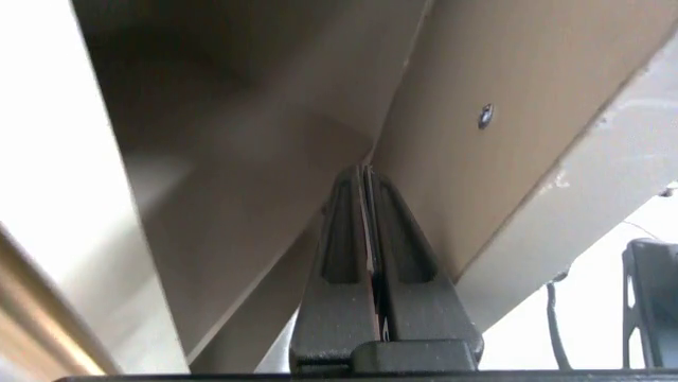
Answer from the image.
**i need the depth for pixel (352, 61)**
approximately 17 in

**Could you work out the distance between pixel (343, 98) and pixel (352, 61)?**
approximately 2 in

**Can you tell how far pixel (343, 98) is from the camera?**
approximately 17 in

